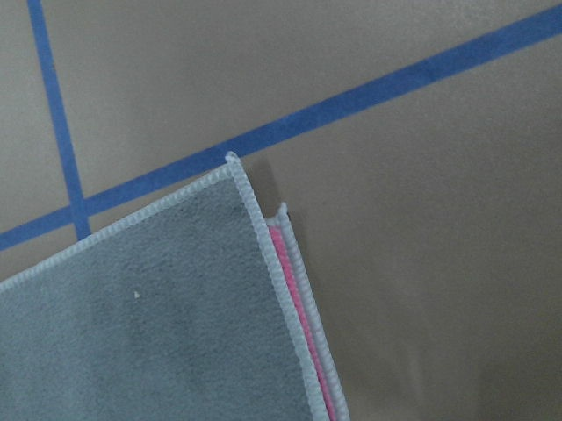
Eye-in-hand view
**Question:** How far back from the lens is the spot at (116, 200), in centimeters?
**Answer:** 21.0

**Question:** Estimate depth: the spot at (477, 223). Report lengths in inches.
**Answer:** 5.9

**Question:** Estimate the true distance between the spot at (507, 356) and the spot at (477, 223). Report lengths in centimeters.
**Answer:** 4.9

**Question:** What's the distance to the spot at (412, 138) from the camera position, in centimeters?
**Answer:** 15.8

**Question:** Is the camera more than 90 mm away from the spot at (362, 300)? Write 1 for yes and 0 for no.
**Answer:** 1

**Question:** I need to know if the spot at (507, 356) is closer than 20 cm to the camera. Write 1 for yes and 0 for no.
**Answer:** 1

